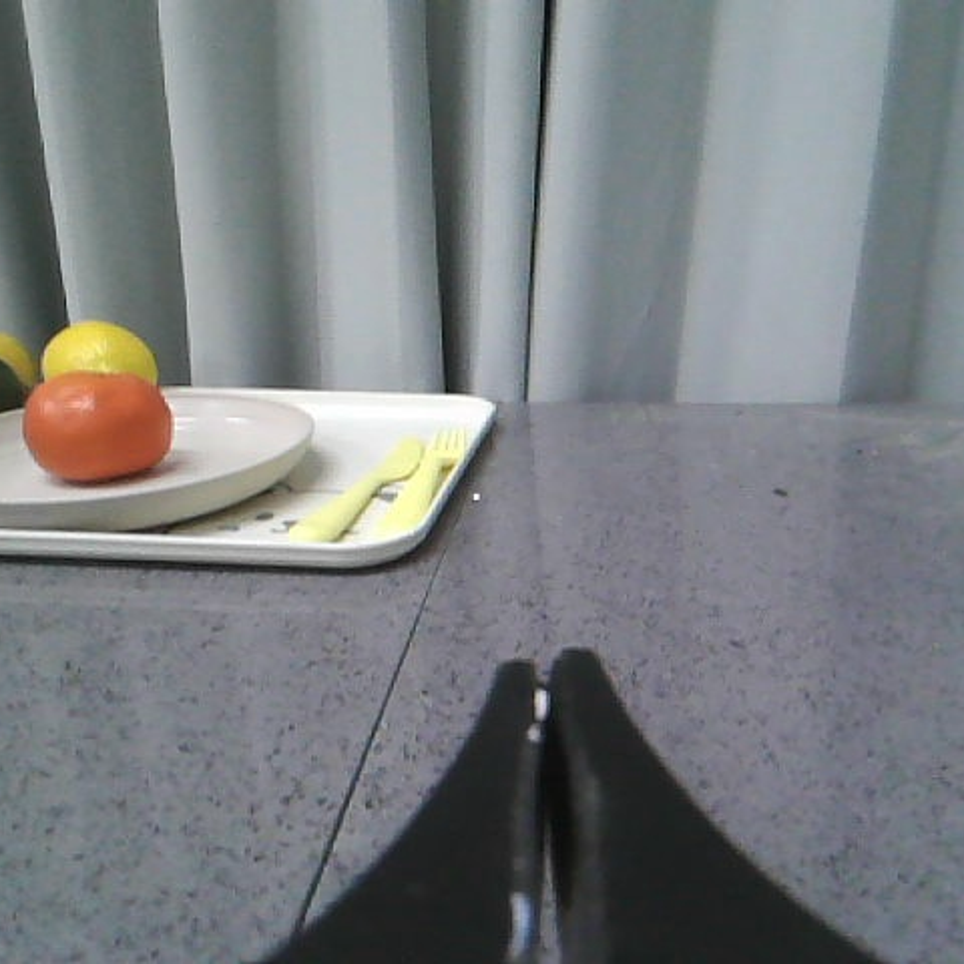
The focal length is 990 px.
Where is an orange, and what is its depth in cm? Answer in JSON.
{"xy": [97, 426], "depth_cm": 50.4}
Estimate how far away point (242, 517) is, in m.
0.49
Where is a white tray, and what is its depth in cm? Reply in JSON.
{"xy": [356, 422], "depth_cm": 65.0}
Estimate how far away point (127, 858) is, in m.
0.26
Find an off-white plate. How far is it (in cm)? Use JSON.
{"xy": [235, 442], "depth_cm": 60.3}
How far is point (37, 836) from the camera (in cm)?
27.2
